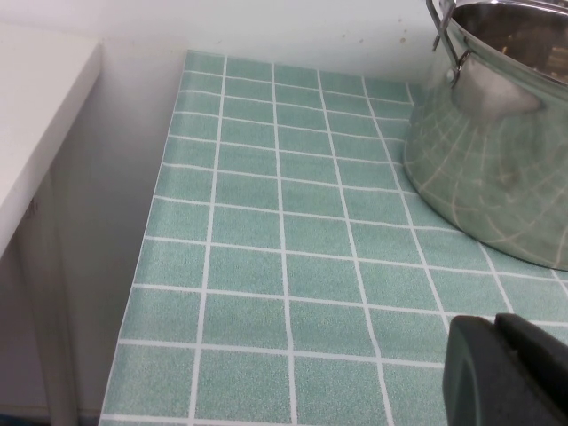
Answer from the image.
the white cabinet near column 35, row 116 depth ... 41 cm
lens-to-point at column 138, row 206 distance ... 67 cm
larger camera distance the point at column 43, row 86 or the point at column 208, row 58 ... the point at column 208, row 58
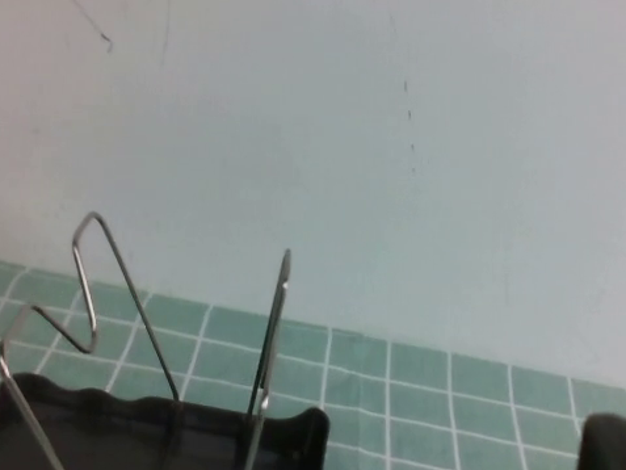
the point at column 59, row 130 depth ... 56 cm
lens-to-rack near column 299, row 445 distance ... 49 cm
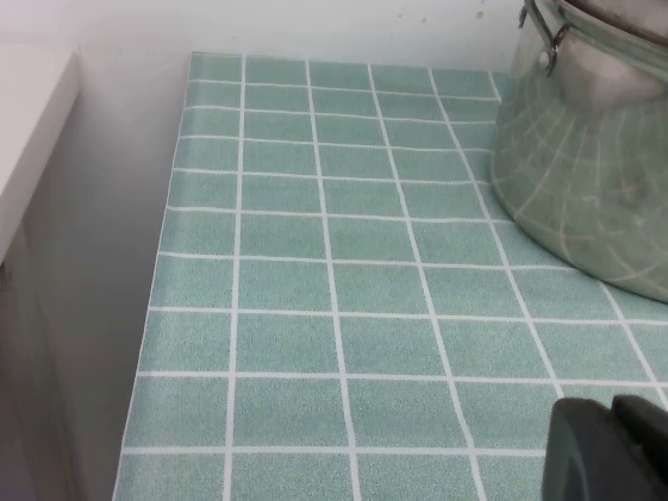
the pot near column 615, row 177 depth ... 35 cm
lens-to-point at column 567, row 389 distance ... 32 cm
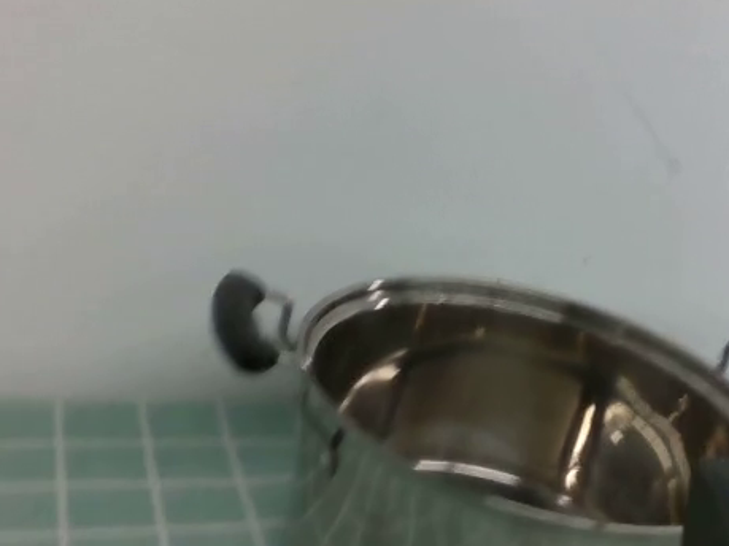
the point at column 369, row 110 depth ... 57 cm
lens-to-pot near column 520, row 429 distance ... 58 cm
